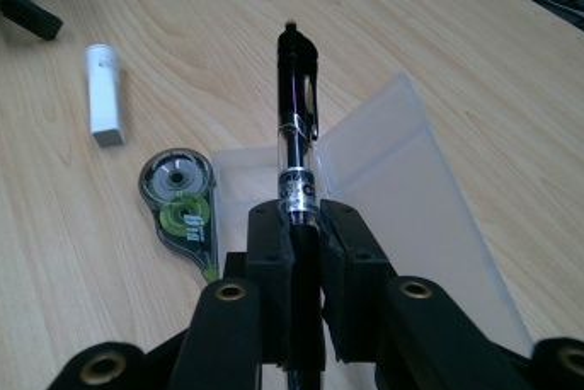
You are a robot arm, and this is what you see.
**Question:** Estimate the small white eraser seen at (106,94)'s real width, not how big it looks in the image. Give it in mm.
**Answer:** about 22 mm

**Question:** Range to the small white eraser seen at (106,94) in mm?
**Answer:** about 272 mm

